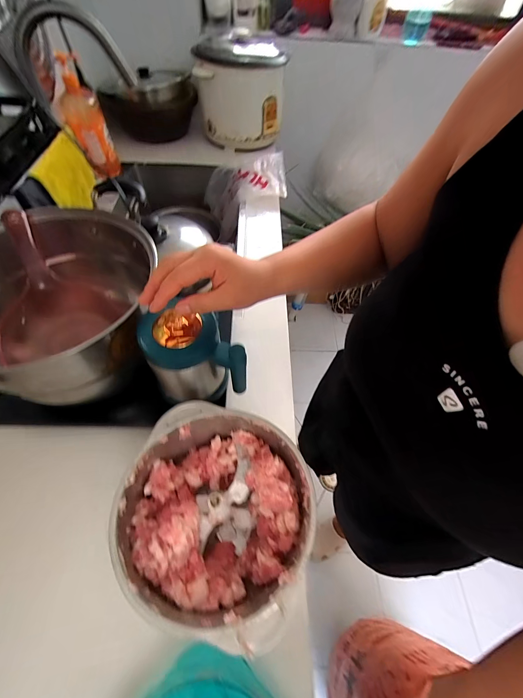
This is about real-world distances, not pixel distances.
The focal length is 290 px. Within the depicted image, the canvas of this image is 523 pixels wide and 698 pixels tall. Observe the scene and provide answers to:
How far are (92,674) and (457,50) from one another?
7.019 feet

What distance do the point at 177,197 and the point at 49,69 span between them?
18.87 inches

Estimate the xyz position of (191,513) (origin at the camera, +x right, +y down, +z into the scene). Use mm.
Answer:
(-81, 192, 340)

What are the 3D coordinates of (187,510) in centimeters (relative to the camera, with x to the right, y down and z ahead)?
(-8.6, 18.8, 34.0)

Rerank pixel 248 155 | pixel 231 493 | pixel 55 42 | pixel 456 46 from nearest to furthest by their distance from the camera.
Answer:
pixel 231 493 < pixel 55 42 < pixel 248 155 < pixel 456 46

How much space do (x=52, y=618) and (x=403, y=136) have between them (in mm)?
1819

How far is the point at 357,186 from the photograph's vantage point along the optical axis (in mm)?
1331

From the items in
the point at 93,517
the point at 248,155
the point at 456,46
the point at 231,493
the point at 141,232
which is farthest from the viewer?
the point at 456,46

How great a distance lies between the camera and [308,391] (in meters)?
1.510

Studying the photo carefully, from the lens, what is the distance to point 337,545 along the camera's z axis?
42.29 inches

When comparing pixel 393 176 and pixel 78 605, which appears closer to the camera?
pixel 78 605

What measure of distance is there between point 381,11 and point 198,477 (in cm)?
182.4

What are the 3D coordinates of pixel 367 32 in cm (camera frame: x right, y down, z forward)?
(43.7, -129.2, 122.2)

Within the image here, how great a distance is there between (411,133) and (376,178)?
21.1 centimetres

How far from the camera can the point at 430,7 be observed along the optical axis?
118.1 cm

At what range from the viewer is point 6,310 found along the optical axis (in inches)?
17.07

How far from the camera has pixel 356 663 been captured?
0.692 metres

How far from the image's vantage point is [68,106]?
815 mm

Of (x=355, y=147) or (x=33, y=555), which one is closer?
(x=33, y=555)

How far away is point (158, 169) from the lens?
103.1 centimetres

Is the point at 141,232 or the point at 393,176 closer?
the point at 141,232

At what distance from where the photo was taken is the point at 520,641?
0.274m

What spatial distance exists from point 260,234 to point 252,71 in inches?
18.00
